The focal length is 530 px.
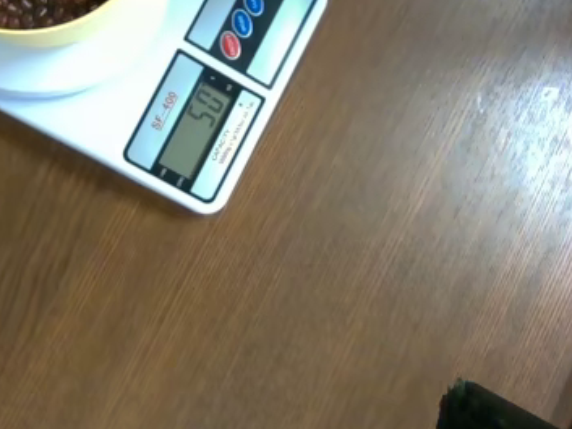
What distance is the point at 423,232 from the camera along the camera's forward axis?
0.332m

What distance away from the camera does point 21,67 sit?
0.248 m

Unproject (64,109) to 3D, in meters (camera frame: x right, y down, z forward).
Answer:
(-0.117, -0.056, 0.265)

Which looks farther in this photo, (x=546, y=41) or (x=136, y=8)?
(x=546, y=41)

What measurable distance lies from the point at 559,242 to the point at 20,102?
0.329m

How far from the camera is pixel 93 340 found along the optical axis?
11.14 inches

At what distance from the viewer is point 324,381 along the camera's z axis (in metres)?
0.312

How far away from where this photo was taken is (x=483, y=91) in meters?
0.348

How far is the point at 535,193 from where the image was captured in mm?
351

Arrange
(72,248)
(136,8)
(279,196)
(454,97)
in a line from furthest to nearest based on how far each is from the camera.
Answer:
(454,97), (279,196), (72,248), (136,8)

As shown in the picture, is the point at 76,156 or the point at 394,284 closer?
the point at 76,156

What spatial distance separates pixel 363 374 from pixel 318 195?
0.357 feet

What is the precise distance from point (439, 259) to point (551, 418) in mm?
119

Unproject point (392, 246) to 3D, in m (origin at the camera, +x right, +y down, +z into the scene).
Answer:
(0.062, 0.019, 0.327)

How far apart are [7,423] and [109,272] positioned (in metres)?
0.100

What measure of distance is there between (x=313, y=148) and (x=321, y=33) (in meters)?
0.071

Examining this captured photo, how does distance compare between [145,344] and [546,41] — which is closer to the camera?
[145,344]

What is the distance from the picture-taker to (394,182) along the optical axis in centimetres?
33.0

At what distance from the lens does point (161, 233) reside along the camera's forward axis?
296 mm

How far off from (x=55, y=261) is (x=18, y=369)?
0.209ft

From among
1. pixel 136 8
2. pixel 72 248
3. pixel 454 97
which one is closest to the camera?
pixel 136 8

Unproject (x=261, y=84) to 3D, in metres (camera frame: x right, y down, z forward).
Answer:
(-0.014, -0.073, 0.298)

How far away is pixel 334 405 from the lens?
1.026 feet
